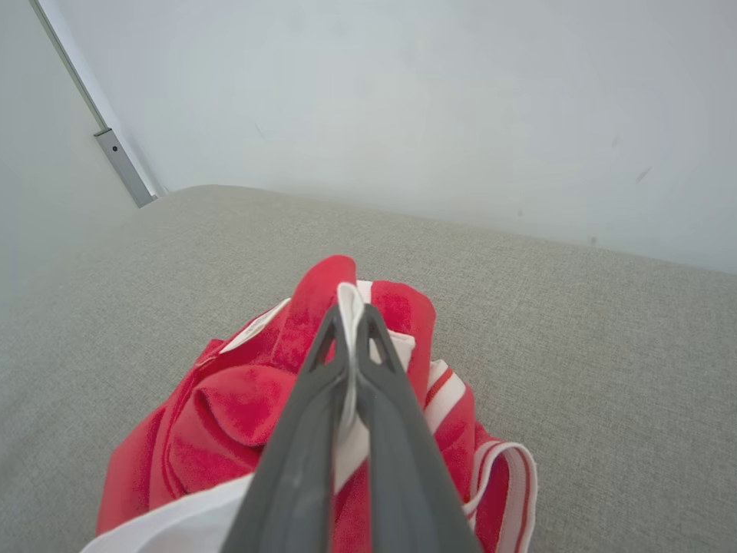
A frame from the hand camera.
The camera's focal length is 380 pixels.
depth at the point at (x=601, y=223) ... 42.4cm
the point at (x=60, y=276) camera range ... 40.6cm
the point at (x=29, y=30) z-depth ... 69.2cm
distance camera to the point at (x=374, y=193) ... 57.9cm
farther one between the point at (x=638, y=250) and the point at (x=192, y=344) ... the point at (x=638, y=250)
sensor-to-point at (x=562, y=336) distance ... 23.0cm
